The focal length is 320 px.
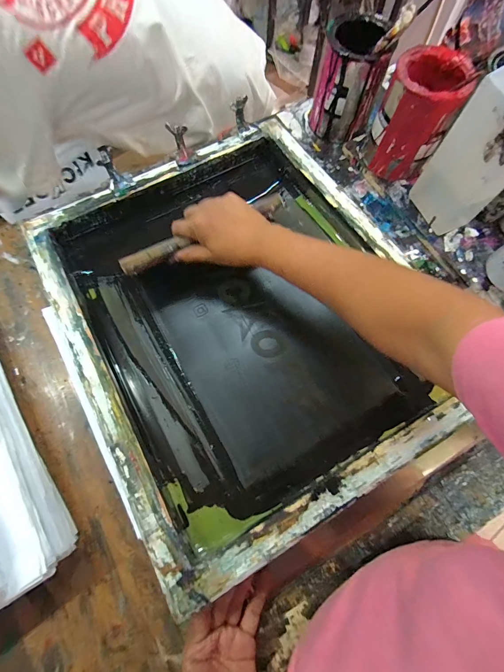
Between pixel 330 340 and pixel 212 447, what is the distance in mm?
209

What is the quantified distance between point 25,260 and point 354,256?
517 mm

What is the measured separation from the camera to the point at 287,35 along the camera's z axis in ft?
5.36

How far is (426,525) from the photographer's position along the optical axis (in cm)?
41.2

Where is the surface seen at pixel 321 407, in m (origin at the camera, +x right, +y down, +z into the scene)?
(0.090, 0.093, 0.414)

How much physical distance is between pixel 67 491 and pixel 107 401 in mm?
146

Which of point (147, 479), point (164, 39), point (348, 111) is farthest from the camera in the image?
point (348, 111)

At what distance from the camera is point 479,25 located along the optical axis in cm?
46.9

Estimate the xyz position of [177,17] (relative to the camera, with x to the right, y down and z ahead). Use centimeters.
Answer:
(-12.9, -55.0, 55.5)

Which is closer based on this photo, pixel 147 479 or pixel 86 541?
pixel 147 479

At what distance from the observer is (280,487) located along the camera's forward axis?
0.38 m

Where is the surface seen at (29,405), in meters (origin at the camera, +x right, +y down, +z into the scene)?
(-0.308, 0.096, 0.445)

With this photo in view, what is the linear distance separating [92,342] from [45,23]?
1.605 ft

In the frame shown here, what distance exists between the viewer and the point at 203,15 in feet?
1.95

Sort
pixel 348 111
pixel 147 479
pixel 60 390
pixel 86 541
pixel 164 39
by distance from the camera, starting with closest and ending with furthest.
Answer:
pixel 147 479 < pixel 86 541 < pixel 60 390 < pixel 164 39 < pixel 348 111

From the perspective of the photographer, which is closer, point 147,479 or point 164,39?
point 147,479

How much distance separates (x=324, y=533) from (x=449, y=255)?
0.52 meters

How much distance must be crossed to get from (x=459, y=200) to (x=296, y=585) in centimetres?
56.5

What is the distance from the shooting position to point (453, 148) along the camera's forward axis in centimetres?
44.6

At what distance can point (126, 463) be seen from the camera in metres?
0.36

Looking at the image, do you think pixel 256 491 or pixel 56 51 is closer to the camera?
pixel 256 491

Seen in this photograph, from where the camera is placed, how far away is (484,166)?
0.41m

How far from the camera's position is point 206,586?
314 millimetres
